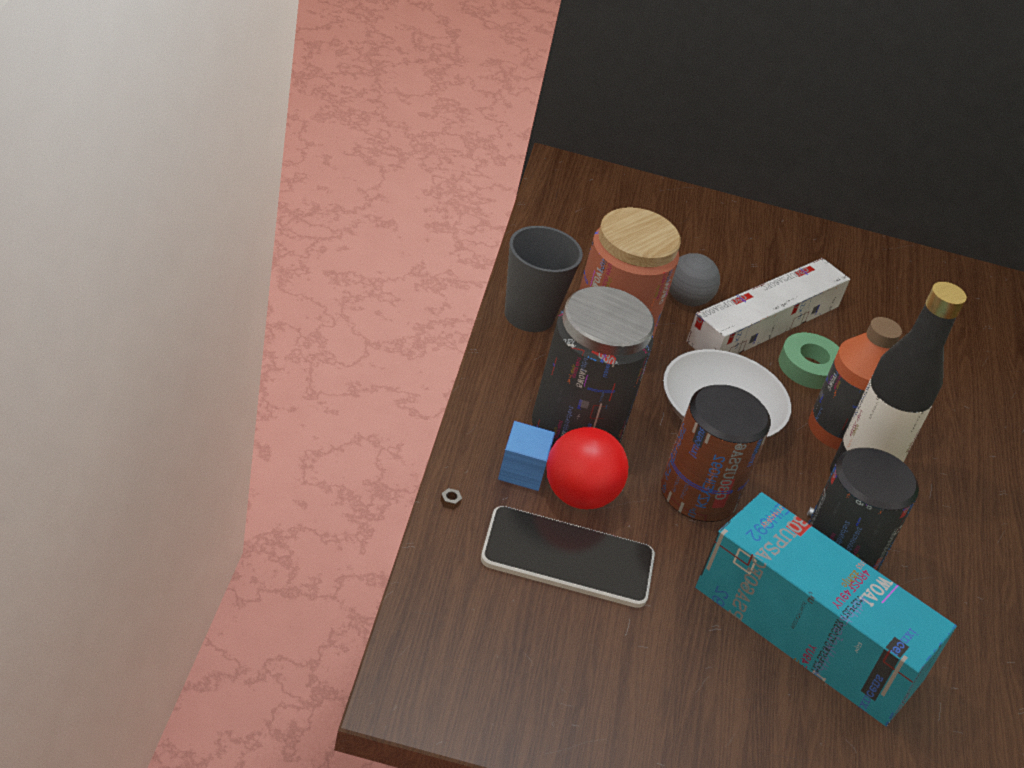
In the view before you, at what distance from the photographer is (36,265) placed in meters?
1.116

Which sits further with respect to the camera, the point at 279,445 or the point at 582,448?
the point at 279,445

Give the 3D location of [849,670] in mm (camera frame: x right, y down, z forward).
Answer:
(277, 235, 1232)

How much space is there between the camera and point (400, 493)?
2538 millimetres

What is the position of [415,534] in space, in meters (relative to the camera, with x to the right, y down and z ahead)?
(-0.083, 0.130, 1.293)

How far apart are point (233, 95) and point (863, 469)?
2.453 ft

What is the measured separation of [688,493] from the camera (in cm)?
134.9

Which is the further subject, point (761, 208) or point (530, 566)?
point (761, 208)

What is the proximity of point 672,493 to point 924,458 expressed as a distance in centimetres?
29.5

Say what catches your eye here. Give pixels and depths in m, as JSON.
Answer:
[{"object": "bottle", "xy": [905, 380], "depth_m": 1.340}, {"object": "box", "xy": [824, 607], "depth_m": 1.219}]

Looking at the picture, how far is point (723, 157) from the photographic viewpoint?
1.814 meters

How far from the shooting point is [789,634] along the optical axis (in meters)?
1.258

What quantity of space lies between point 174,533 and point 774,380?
2.560 feet

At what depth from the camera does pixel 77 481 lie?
53.94 inches

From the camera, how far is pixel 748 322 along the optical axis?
1.537 meters

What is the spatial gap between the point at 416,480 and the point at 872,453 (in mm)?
1345

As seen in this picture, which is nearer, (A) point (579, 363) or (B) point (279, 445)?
(A) point (579, 363)

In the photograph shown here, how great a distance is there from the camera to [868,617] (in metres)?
1.217
